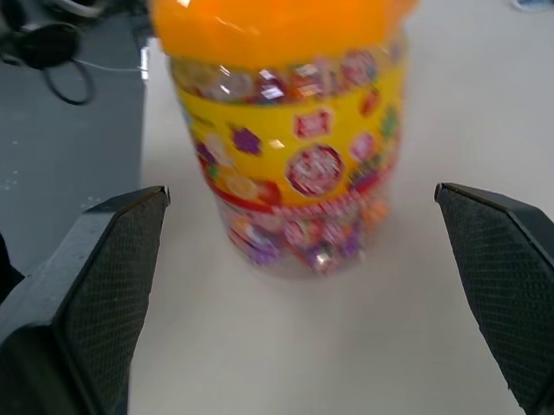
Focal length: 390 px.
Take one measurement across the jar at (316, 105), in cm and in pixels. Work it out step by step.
Real size ≈ 12.0 cm
Edge pixels: (181, 105), (402, 105)
Size in the image = 402 - 181 = 221 px
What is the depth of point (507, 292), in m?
0.070
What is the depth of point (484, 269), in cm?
7.9
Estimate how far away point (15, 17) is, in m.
0.341
